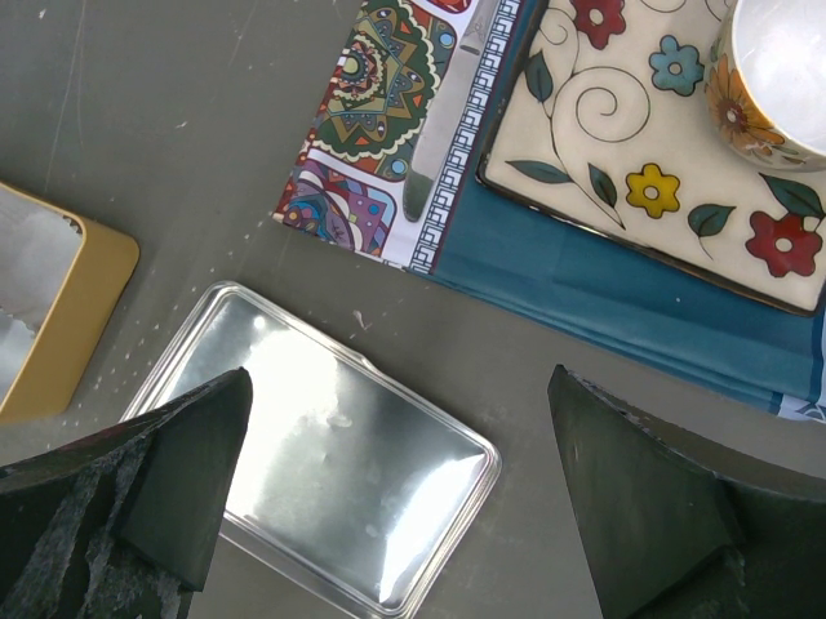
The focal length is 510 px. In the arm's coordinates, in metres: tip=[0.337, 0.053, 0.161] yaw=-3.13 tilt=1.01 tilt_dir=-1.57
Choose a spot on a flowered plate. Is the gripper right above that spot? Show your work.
Flowered plate: at (607, 142)
Where the gripper would land: (396, 383)
Error right in the picture ≈ 0.122 m
Error up in the picture ≈ 0.142 m
Picture right, in the arm's axes = (cos(yaw), sin(yaw)) = (cos(-3.13), sin(-3.13)) = (-1.000, -0.012)
Picture up, in the arm's axes = (-sin(yaw), cos(yaw)) = (0.012, -1.000)
Move = error right · picture right + error up · picture up = 0.122 · (-1.000, -0.012) + 0.142 · (0.012, -1.000) = (-0.120, -0.143) m
Target = tip + move = (0.337, 0.053) + (-0.120, -0.143) = (0.217, -0.090) m
Distance to move = √((-0.120)² + (-0.143)²) = 0.187 m
Lined up (within 0.02 m)? 0.187 ≥ 0.02, so no
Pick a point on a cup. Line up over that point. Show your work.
Cup: at (767, 58)
Where the gripper would land: (396, 383)
Error right in the picture ≈ 0.211 m
Error up in the picture ≈ 0.188 m
Picture right, in the arm's axes = (cos(yaw), sin(yaw)) = (cos(-3.13), sin(-3.13)) = (-1.000, -0.012)
Picture up, in the arm's axes = (-sin(yaw), cos(yaw)) = (0.012, -1.000)
Move = error right · picture right + error up · picture up = 0.211 · (-1.000, -0.012) + 0.188 · (0.012, -1.000) = (-0.209, -0.191) m
Target = tip + move = (0.337, 0.053) + (-0.209, -0.191) = (0.128, -0.138) m
Distance to move = √((-0.209)² + (-0.191)²) = 0.283 m
Lined up to begin with (within 0.02 m)? 0.283 ≥ 0.02, so no
